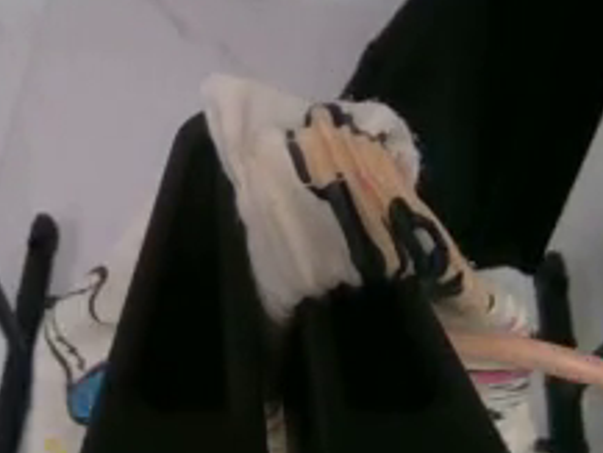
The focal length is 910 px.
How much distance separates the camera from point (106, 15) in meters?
1.508

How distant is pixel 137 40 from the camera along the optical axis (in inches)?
58.60

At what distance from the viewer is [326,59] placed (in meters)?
1.510

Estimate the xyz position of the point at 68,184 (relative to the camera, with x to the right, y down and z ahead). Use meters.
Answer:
(-0.356, -0.062, 1.347)

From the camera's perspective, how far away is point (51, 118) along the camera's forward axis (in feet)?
4.596

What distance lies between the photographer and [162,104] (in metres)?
1.432

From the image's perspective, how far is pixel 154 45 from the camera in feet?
4.873

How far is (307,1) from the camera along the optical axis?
1.564 m

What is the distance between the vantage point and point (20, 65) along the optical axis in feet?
4.729

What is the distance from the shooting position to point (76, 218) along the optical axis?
132.3cm
